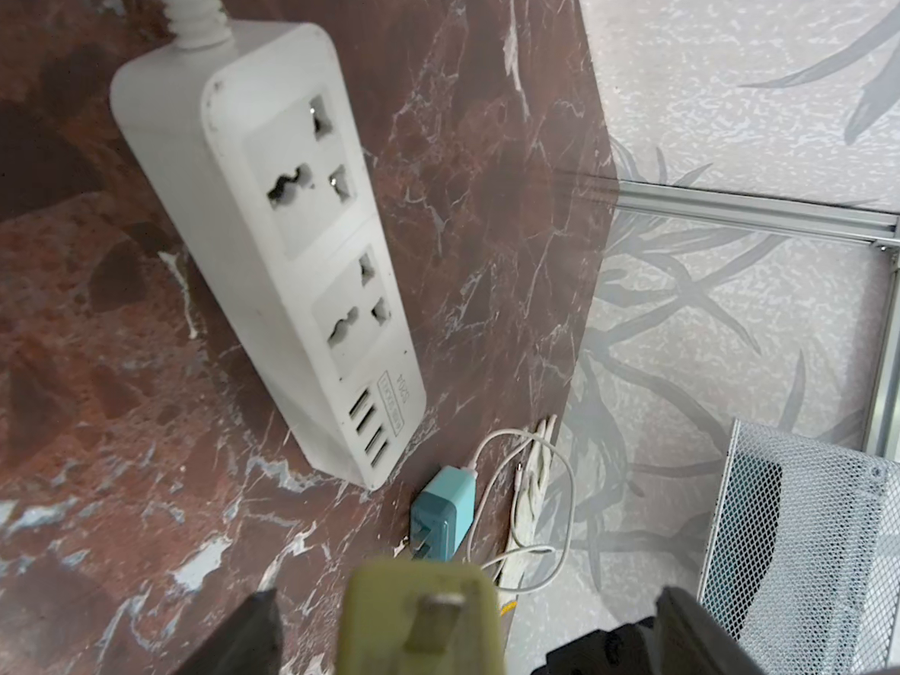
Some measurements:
Where's the teal adapter relative to the claw, left or right?
[A] left
[B] right
=> [A]
If the end effector travels 320 mm straight along where it's pointed, does it stop short of the teal adapter?
[A] No
[B] Yes
=> [A]
how far up or down should you move the gripper, in its own frame, to line up on the power strip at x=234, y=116?
[A] down by 75 mm
[B] up by 75 mm
=> [B]
